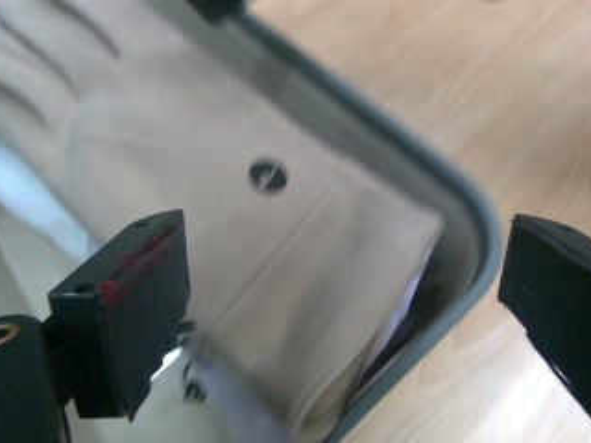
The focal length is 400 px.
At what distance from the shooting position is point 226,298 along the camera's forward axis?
126mm

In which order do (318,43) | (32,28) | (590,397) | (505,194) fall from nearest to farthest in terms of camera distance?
(590,397), (32,28), (505,194), (318,43)

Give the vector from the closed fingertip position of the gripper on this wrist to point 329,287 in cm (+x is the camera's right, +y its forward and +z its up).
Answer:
(-0.3, 1.1, -1.3)

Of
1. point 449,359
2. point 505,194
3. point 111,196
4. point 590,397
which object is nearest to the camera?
point 590,397

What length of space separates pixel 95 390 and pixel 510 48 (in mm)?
383

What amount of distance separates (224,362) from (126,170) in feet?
0.247

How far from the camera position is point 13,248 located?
0.249 meters

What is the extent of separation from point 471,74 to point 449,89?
0.089ft

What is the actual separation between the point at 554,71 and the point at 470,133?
107mm

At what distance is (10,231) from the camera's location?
0.255m

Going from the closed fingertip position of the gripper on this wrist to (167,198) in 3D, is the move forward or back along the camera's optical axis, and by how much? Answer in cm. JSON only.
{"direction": "forward", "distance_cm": 2.8}

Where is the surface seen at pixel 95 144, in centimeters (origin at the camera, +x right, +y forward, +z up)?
(-7.3, 14.8, 2.8)

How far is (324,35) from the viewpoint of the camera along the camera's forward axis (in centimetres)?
34.5

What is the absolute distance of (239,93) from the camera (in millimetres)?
167

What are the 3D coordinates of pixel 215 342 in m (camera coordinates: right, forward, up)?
(-0.024, 0.121, -0.036)

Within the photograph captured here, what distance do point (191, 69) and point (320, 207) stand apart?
0.081 meters

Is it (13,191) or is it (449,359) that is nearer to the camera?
(13,191)

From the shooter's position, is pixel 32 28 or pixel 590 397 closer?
pixel 590 397

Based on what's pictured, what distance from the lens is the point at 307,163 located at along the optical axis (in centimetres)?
15.5

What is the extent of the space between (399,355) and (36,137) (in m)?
0.156

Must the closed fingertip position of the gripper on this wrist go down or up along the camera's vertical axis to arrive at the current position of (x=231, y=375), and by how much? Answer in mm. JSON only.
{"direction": "down", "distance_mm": 39}

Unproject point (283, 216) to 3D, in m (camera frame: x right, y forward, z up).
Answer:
(-0.004, 0.140, 0.002)

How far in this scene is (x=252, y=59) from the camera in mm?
224

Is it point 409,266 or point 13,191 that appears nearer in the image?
point 409,266

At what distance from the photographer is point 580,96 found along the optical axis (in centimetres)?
30.1

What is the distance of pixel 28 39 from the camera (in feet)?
0.538

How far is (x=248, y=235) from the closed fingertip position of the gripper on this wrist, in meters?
0.037
